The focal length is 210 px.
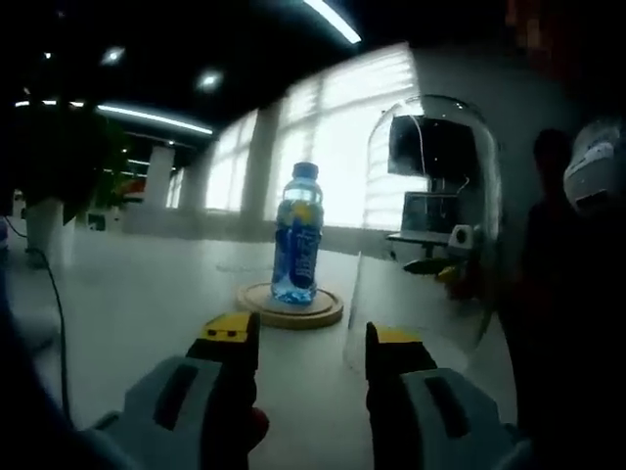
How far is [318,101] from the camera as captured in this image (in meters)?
1.995

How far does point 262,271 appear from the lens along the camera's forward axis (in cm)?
57.8

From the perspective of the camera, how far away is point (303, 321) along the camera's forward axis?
250 millimetres

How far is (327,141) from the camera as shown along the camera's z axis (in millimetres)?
1891

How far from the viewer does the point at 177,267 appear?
0.441 meters

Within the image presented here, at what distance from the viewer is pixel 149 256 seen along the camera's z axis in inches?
19.16

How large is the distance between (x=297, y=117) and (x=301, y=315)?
2410 millimetres

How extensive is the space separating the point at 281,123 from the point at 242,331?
270.6cm

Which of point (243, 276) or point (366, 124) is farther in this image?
point (366, 124)

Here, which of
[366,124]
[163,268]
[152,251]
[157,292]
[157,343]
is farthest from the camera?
[366,124]

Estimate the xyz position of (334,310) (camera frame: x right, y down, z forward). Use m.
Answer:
(0.023, 0.120, 0.288)

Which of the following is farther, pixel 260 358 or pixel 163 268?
pixel 163 268

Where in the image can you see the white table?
[127,304]

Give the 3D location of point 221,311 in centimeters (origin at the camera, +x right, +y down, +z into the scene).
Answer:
(-14.2, 12.1, 26.4)

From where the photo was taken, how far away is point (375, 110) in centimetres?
155.6

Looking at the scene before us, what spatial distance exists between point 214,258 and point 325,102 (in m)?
2.001

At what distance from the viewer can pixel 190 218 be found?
39.97 inches

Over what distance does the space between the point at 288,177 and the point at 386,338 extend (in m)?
2.247
